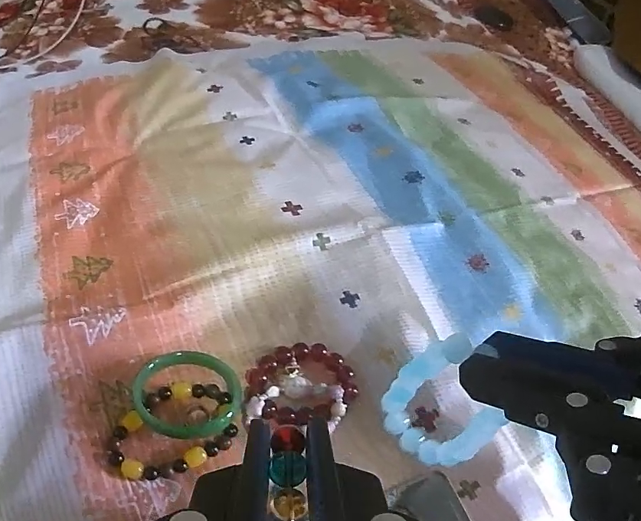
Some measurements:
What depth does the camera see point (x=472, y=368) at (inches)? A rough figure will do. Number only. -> 6
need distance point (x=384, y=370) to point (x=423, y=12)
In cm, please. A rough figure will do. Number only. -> 84
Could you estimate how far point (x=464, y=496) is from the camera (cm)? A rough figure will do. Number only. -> 27
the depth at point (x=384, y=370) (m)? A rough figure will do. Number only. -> 0.33
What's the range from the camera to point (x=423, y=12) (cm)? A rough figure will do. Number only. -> 88
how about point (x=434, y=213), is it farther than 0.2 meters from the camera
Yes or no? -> Yes
